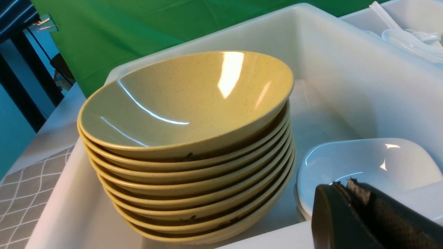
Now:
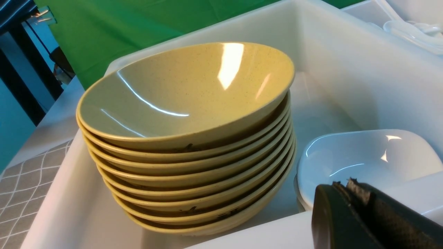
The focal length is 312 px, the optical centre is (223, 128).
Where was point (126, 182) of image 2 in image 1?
[126, 190]
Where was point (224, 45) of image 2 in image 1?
[224, 53]
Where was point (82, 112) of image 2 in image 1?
[83, 120]
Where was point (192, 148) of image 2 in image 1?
[192, 157]
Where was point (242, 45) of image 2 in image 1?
[242, 53]
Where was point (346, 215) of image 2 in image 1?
on the gripper
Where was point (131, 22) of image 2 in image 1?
[132, 31]
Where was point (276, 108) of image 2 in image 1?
[275, 117]
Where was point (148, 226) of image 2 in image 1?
[148, 235]
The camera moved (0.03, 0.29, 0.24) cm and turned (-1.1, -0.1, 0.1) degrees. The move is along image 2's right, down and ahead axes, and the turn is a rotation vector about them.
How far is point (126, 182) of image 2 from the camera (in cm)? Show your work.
Same point in image 1: (126, 190)
Lens distortion: small
Without the rotation = (126, 190) rotated by (1.1, 0.1, -0.1) degrees = (127, 184)
Parallax in y = 184 - 182 = 2 px, too small to triangulate
Depth: about 28.0 cm
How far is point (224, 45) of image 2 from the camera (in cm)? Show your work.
Same point in image 1: (224, 53)
Lens distortion: small
Without the rotation = (224, 53) rotated by (1.1, 0.1, -0.1) degrees = (224, 47)
Parallax in y = 47 - 45 = 2 px, too small to triangulate
Depth: about 40.8 cm
